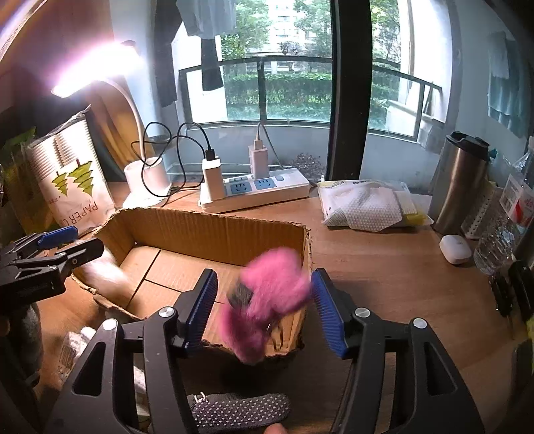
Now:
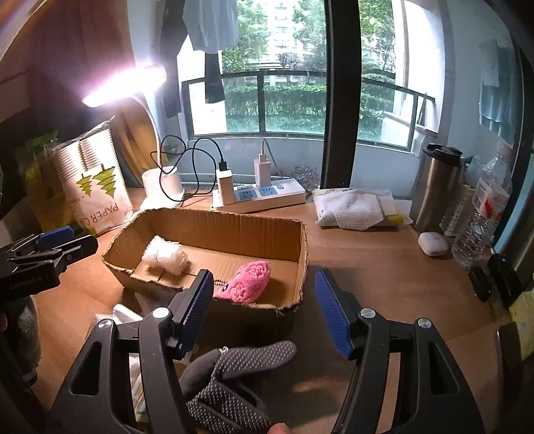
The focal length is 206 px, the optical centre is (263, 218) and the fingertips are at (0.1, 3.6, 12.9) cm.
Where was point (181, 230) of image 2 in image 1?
[160, 234]
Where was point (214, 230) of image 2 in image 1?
[197, 234]
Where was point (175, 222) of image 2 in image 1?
[152, 225]
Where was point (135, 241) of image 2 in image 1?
[109, 248]
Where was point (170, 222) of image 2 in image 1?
[147, 224]
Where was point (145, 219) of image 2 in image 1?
[119, 221]
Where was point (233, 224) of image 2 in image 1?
[217, 227]
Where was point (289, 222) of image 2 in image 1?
[289, 226]
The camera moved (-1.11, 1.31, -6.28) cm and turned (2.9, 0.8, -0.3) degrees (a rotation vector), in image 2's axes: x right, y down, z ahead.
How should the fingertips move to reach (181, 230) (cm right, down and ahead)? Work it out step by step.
In image 1: (160, 234)
Lens distortion: too large to triangulate
Depth ≈ 31.3 cm
Right of the camera ≈ -13.2 cm
Down from the camera ≈ 2.0 cm
From the fingertips = (right, down, depth) − fingertips = (-13.2, 2.0, 31.3) − (0.1, 3.6, 12.9) = (-13.3, -1.6, 18.4) cm
Between the fingers? no
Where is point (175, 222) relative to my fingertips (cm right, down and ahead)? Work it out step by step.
In image 1: (152, 225)
Lens distortion: too large to triangulate
Depth ≈ 30.9 cm
Right of the camera ≈ -14.2 cm
Down from the camera ≈ 0.7 cm
From the fingertips = (right, down, depth) − fingertips = (-14.2, 0.7, 30.9) − (0.1, 3.6, 12.9) = (-14.3, -2.9, 18.0) cm
Between the fingers? no
